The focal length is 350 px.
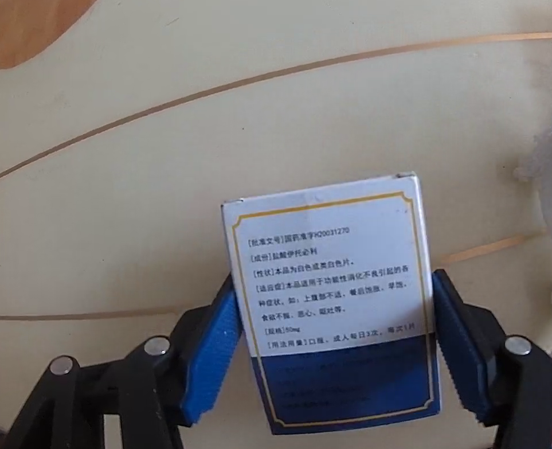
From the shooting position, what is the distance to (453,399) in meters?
0.143

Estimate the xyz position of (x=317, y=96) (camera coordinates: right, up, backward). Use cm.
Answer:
(1.8, 5.8, -15.2)

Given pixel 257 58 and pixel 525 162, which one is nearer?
pixel 525 162

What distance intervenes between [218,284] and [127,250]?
54mm

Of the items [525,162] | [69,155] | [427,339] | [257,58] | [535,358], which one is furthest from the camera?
[69,155]

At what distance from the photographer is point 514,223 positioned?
0.442 feet

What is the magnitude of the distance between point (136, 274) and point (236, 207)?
0.313 ft

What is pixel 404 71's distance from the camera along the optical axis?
14.3cm

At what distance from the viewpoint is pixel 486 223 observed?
138 mm

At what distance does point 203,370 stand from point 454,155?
0.431 feet

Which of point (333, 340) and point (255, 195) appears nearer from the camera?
point (333, 340)

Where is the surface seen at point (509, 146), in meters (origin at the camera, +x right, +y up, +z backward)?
(0.107, 0.035, -0.134)

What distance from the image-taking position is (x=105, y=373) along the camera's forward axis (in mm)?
82

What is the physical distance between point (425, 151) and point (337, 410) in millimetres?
112

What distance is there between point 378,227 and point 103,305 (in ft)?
0.518

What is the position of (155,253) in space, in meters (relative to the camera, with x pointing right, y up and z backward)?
(-0.061, -0.015, -0.171)

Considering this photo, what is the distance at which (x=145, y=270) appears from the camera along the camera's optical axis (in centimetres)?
17.2

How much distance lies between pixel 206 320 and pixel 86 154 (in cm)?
13.7

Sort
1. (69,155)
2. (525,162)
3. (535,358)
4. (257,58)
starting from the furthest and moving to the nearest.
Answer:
(69,155), (257,58), (525,162), (535,358)

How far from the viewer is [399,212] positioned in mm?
99

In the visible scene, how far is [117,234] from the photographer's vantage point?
0.576 feet

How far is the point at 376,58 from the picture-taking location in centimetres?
14.5

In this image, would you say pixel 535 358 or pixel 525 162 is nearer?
pixel 535 358
